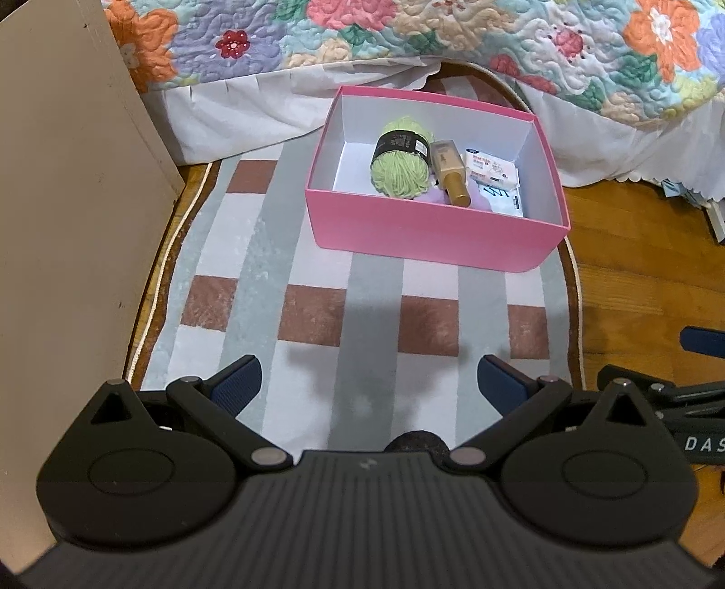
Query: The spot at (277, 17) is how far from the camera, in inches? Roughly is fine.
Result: Close to 14 in.
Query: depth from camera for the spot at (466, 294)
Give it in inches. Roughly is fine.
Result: 15 in.
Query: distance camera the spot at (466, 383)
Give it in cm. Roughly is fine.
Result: 35 cm, roughly.
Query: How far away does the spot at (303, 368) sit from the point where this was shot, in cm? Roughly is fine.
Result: The depth is 35 cm.
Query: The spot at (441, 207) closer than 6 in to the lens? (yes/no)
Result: no
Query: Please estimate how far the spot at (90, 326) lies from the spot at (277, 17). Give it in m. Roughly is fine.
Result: approx 0.46 m
